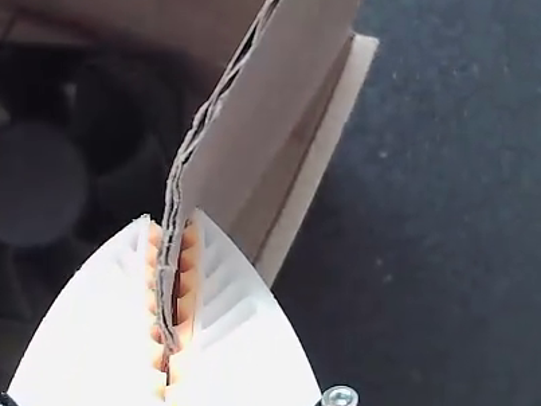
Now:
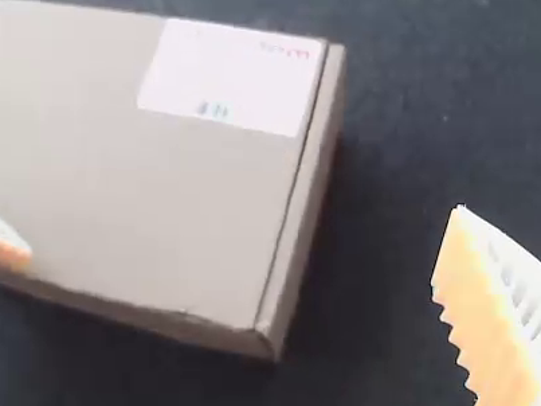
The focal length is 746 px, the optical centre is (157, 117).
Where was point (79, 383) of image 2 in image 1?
out of view
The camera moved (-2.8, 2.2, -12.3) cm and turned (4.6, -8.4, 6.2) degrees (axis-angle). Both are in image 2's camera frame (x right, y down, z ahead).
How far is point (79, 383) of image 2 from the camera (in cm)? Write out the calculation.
Match in image 1: out of view, so can't triangulate
Depth by eye ≈ 34.9 cm
